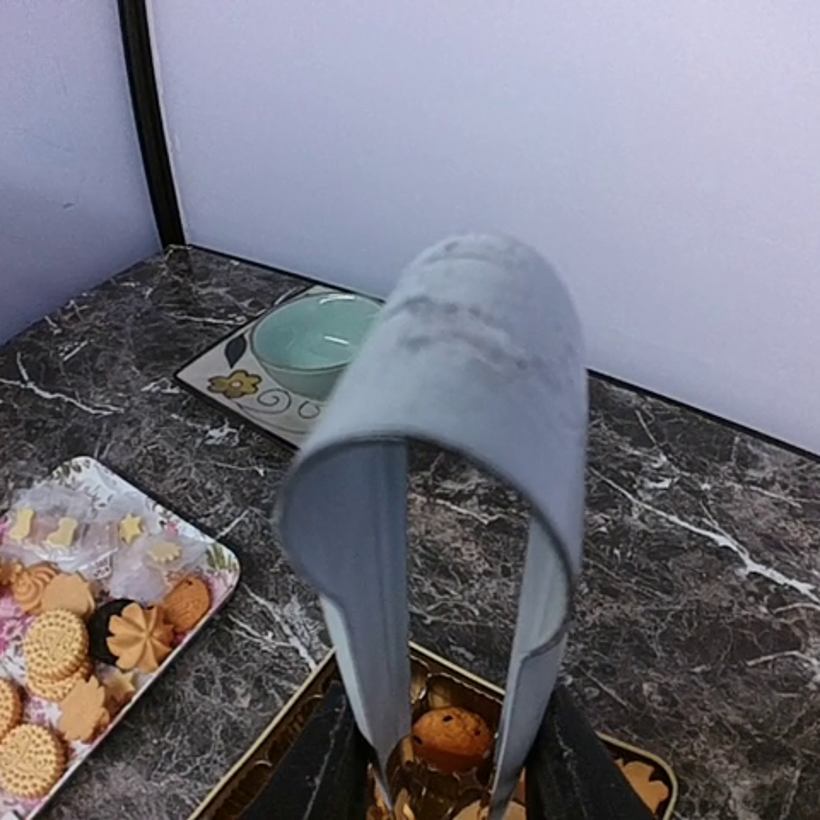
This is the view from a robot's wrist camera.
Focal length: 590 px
**Question:** Sharing only one half of the picture, right or left, which half would mostly show the golden cookie at (29, 752)?
**Answer:** Left.

**Question:** Going to the golden cookie at (29, 752) and then back again, does the gripper move leftward first, in the camera's view?
**Answer:** Yes.

